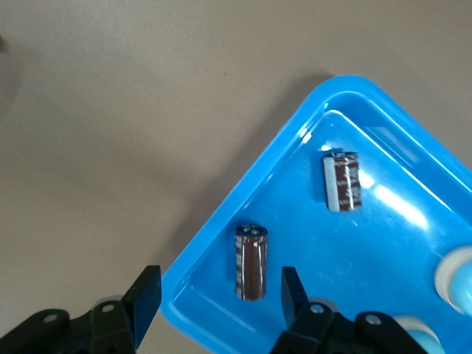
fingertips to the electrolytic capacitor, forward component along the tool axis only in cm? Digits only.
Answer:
7.8
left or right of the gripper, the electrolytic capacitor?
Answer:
right
